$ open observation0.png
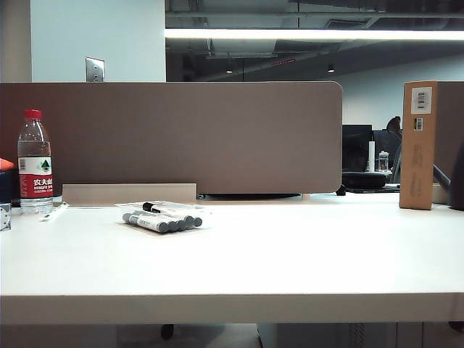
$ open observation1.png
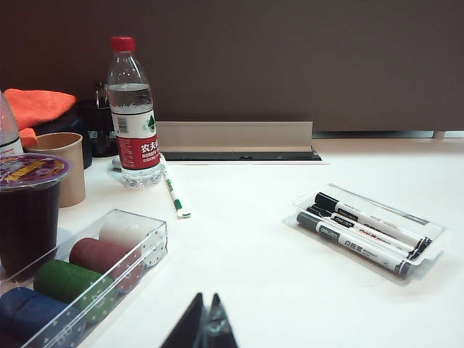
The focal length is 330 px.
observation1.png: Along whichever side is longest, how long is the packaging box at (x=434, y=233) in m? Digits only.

0.165

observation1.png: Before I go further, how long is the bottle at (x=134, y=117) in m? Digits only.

0.224

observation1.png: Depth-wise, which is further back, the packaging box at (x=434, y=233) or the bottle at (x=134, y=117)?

bottle

